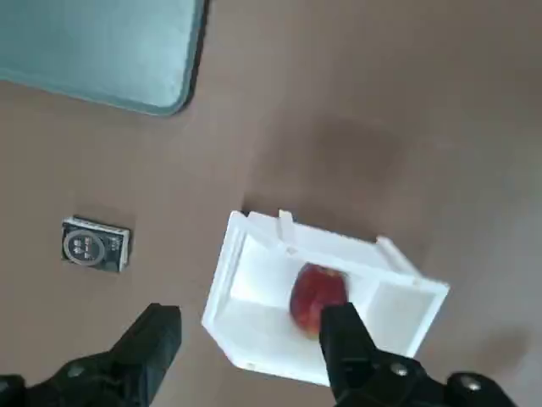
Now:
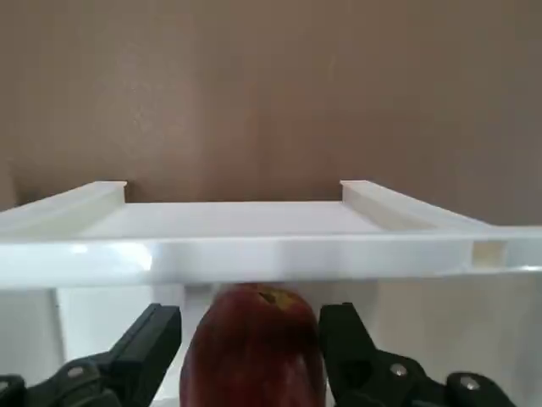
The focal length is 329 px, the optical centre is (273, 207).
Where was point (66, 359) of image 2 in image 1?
[235, 276]
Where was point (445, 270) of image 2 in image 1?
[405, 284]
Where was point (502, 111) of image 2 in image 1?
[455, 225]
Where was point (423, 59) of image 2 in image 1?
[428, 196]
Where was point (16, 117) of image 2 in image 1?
[256, 175]
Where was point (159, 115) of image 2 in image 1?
[313, 190]
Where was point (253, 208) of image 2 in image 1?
[340, 239]
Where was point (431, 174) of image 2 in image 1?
[416, 243]
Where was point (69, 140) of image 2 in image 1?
[273, 189]
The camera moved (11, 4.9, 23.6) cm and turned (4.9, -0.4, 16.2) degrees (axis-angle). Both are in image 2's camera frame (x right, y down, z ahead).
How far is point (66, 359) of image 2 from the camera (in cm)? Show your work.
Same point in image 1: (235, 276)
Lens distortion: small
Corrected for the turn = (235, 276) rotated by (-4.9, 0.4, -16.2) degrees = (262, 313)
Disparity in x = 262 - 66 = 196 px
Pixels from centre = 262 - 273 = -11 px
Depth = (focal length * move right - pixels from centre * move ahead) / disparity = (329 * 11 - (-11) * 23.6) / 196 = (3619 - (-259.6)) / 196 = 3878.6 / 196 = 19.8 cm
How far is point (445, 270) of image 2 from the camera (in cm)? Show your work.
Same point in image 1: (405, 284)
Lens distortion: small
Corrected for the turn = (405, 284) rotated by (-4.9, 0.4, -16.2) degrees = (431, 273)
Disparity in x = 431 - 445 = -14 px
Pixels from centre = 431 - 273 = 158 px
Depth = (focal length * move right - pixels from centre * move ahead) / disparity = (329 * 11 - 158 * 23.6) / (-14) = (3619 - 3728.8) / (-14) = -109.8 / (-14) = 7.8 cm
